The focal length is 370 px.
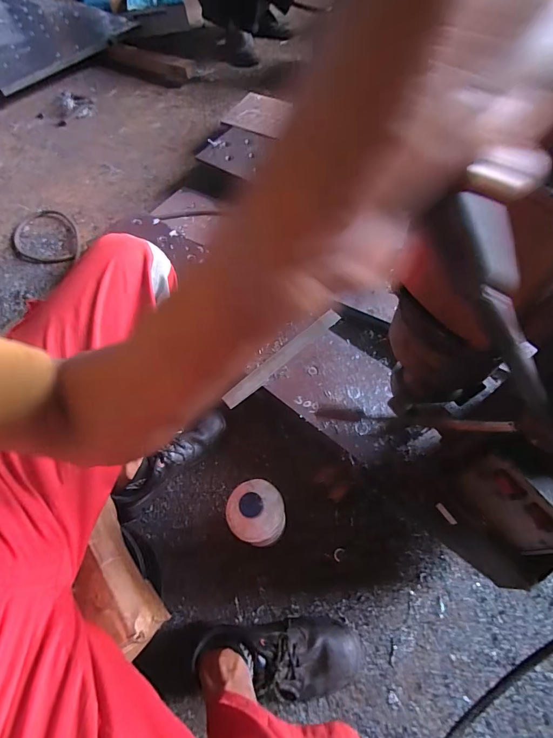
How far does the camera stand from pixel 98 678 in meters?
0.358

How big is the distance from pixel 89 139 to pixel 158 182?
436 millimetres

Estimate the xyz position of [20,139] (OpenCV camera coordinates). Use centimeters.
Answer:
(-100.5, -89.9, 143.3)

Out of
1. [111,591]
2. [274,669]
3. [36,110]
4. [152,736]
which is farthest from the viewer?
[36,110]

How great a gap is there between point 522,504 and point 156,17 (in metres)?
2.509

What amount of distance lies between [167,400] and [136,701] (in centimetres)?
34.5

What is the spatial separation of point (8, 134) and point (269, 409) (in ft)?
5.226

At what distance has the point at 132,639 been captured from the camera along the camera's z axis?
0.461 meters

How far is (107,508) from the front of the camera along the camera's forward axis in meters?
0.605

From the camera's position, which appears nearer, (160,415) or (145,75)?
(160,415)

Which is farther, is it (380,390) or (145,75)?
(145,75)

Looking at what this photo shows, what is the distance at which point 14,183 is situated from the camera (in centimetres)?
131.5

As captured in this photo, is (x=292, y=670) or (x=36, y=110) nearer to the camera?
(x=292, y=670)

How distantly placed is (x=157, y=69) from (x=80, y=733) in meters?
1.991

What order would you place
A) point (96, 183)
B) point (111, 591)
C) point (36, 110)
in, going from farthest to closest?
1. point (36, 110)
2. point (96, 183)
3. point (111, 591)

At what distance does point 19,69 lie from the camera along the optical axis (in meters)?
1.570

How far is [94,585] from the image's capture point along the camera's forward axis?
491 mm

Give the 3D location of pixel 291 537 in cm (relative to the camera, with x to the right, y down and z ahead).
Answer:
(3.0, 33.8, 73.4)

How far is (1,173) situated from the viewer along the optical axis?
1.358 meters

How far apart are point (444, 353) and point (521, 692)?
647mm

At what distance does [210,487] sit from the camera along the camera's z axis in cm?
78.8

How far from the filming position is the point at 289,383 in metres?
0.750

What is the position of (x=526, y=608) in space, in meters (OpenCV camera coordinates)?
(0.457, 0.437, 0.668)
